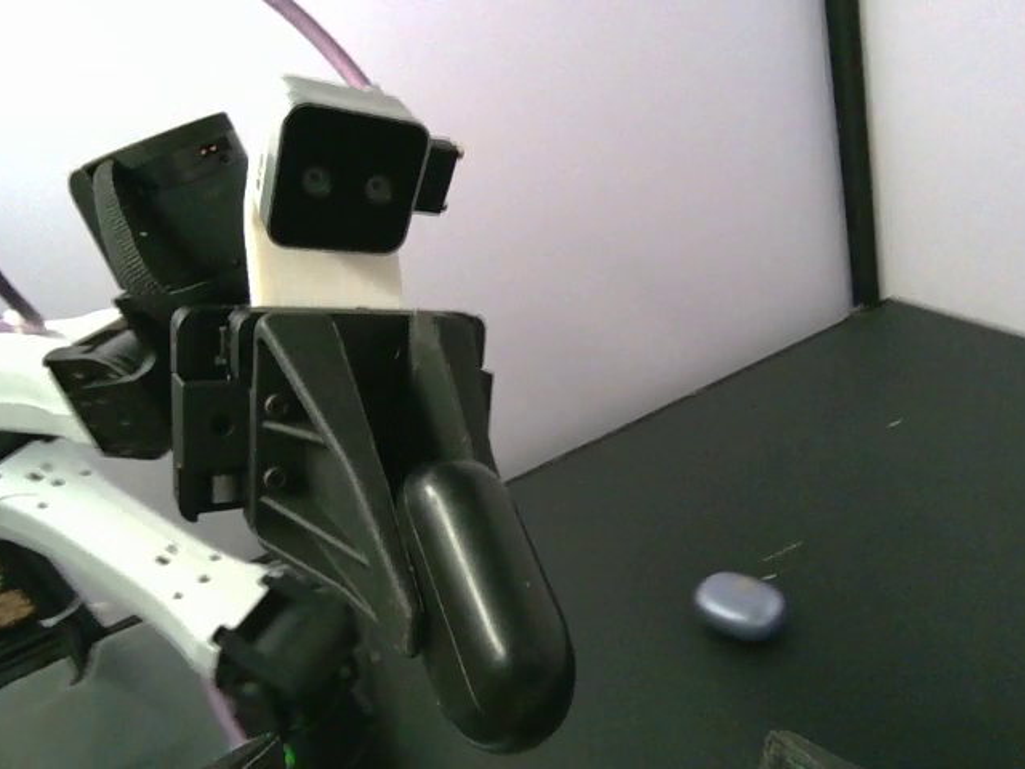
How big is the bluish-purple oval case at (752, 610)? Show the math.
Real span ≈ 6.3 cm
Endpoints: (696, 592), (784, 621)
Span in the image = √((784 − 696)² + (621 − 592)²) = 93 px
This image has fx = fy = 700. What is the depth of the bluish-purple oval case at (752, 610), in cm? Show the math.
Depth = focal length × real span ÷ span in the image = 700 × 6.3 ÷ 93 = 47.4 cm
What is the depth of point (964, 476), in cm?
56.5
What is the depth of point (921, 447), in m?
0.610
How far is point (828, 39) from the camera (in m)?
0.783
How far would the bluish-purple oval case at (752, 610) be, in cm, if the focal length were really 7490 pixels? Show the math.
Depth = focal length × real span ÷ span in the image = 7490 × 6.3 ÷ 93 = 507.4 cm
